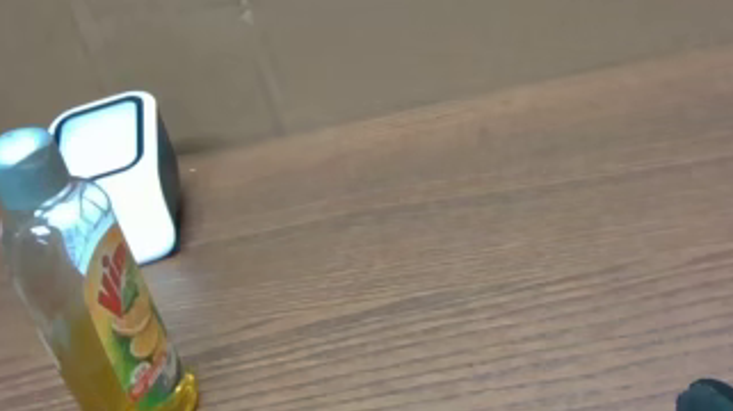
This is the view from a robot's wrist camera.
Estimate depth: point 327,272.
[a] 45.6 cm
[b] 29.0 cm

a

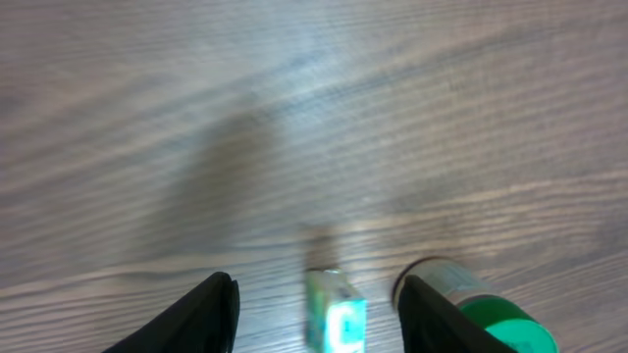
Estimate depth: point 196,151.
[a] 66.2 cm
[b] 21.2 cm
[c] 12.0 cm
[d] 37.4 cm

b

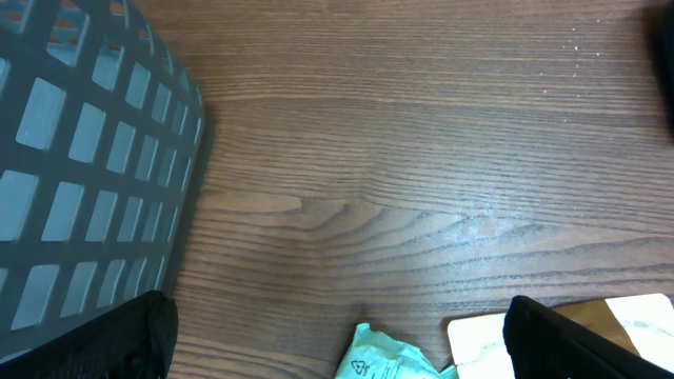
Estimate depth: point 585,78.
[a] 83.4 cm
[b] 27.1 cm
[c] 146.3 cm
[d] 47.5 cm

b

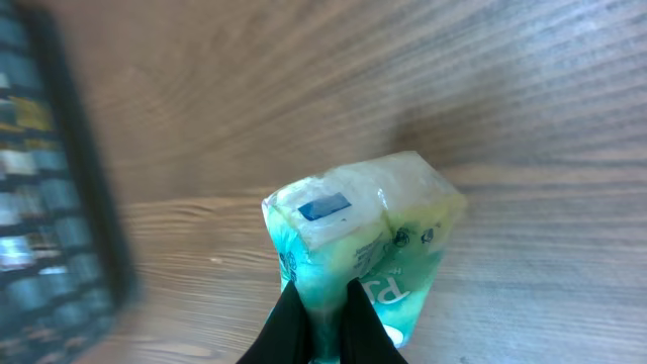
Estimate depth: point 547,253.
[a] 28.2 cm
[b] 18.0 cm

b

